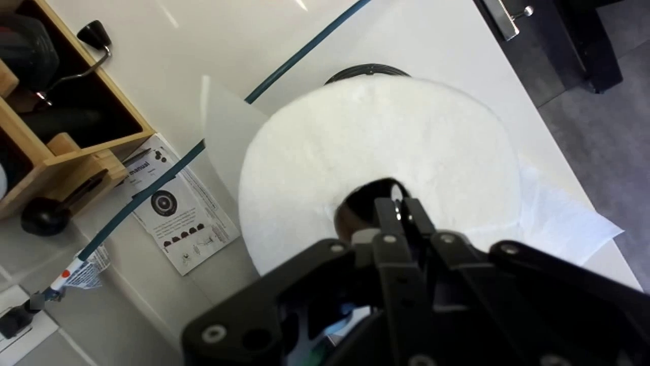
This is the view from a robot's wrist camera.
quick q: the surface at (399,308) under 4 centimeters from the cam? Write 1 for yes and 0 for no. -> 0
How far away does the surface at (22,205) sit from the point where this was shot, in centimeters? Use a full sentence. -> From the lens, the surface at (22,205) is about 44.1 centimeters away.
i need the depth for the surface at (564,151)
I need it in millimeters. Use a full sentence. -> The camera is separated from the surface at (564,151) by 1364 millimeters.
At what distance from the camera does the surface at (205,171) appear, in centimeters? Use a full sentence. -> From where the picture was taken, the surface at (205,171) is about 58.4 centimeters away.
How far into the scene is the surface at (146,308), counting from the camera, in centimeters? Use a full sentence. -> From the viewpoint of this photo, the surface at (146,308) is 54.8 centimeters away.
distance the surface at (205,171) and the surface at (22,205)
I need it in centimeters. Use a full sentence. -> Measured in 3D, the distance from the surface at (205,171) to the surface at (22,205) is 22.7 centimeters.
